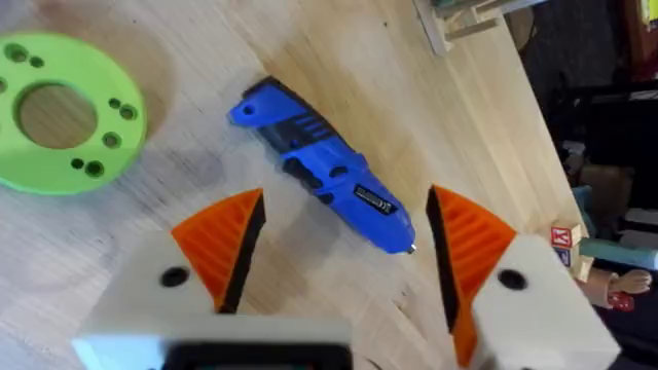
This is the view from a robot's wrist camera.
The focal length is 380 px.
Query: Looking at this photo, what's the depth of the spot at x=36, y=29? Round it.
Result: 21 centimetres
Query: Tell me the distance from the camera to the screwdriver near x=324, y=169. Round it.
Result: 28 centimetres
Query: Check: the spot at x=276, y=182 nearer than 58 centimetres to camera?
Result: yep
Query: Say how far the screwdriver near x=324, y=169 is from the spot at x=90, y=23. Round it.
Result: 17 centimetres
